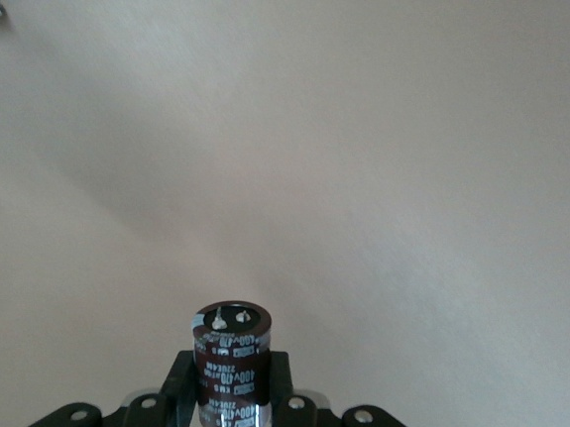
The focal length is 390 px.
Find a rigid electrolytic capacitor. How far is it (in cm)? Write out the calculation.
Pixel: (230, 368)
Edges: (196, 370), (269, 370)
Apparent size = 269 - 196 = 73 px
Real size: about 2.7 cm
Depth = focal length * real size / apparent size = 390 * 2.7 / 73 = 14.4 cm
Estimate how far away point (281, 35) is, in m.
0.241
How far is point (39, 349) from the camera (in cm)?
29.7
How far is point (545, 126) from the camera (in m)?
0.260
